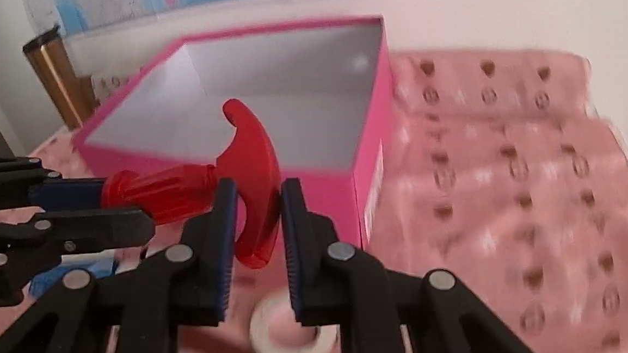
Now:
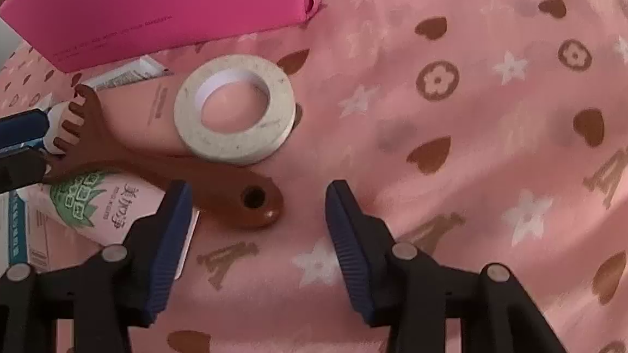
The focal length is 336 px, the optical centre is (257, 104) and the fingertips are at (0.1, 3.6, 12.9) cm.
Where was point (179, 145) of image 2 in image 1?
[248, 347]
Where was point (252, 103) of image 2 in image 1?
[305, 329]
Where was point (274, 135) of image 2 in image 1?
out of view
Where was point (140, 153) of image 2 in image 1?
[217, 345]
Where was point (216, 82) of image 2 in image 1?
[283, 310]
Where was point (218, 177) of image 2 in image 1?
out of view
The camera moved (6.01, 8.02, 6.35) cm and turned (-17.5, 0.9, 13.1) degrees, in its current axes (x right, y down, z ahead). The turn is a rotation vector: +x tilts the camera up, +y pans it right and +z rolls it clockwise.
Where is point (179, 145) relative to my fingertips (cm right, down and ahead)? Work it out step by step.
Match in image 1: (248, 347)
Lens distortion: too large to triangulate
Depth ≈ 16.2 cm
Right of the camera = (x - centre x) · depth / focal length = (179 - 257) · 16.2 / 336 = -3.8 cm
Down from the camera = (y - centre y) · depth / focal length = (145 - 104) · 16.2 / 336 = 2.0 cm
From the fingertips = (right, down, depth) - fingertips = (-3.8, 2.0, 16.2) - (0.1, 3.6, 12.9) = (-3.9, -1.6, 3.3) cm
Between the fingers? no
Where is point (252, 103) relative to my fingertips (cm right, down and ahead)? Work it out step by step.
Match in image 1: (305, 329)
Lens distortion: too large to triangulate
Depth ≈ 16.8 cm
Right of the camera = (x - centre x) · depth / focal length = (252 - 257) · 16.8 / 336 = -0.2 cm
Down from the camera = (y - centre y) · depth / focal length = (103 - 104) · 16.8 / 336 = -0.1 cm
From the fingertips = (right, down, depth) - fingertips = (-0.2, -0.1, 16.8) - (0.1, 3.6, 12.9) = (-0.3, -3.7, 3.9) cm
Between the fingers? no
